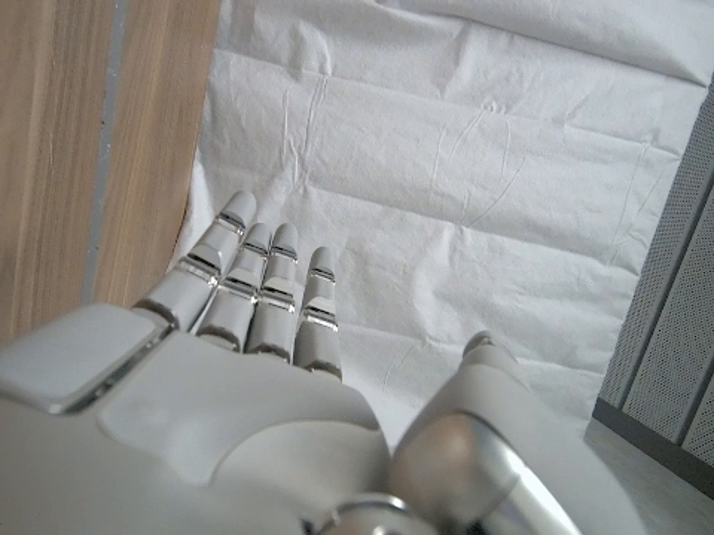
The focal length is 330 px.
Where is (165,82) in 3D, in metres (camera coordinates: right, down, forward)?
(-0.248, -0.220, 0.414)

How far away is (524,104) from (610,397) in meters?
1.354

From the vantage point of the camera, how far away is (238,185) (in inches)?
23.30

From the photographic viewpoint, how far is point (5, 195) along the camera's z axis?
22.0 cm

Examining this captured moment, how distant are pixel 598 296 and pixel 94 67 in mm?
876

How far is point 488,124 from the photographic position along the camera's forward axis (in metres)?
0.642

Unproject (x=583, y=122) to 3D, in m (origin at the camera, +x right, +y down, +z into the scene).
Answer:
(0.418, -0.248, 0.663)

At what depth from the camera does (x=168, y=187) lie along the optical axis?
0.494 meters

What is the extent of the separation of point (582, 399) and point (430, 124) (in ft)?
2.069

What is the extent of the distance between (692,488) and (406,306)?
1275 millimetres

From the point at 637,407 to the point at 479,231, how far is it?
4.050ft

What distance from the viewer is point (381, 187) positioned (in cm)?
62.7

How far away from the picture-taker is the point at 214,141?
582 millimetres

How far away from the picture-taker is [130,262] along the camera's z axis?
1.397 feet

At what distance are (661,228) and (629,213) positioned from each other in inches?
39.12

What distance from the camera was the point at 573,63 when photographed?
64.9 cm

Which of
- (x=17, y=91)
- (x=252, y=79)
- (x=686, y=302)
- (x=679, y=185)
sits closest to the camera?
(x=17, y=91)

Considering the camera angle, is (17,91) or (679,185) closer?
(17,91)

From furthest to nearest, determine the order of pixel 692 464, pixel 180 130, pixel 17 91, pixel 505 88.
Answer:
pixel 692 464, pixel 505 88, pixel 180 130, pixel 17 91

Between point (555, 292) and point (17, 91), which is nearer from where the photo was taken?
point (17, 91)

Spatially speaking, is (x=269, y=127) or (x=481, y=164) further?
(x=481, y=164)

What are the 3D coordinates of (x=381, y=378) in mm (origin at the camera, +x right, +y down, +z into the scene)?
(47, 211, 677)

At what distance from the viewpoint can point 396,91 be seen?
618 mm
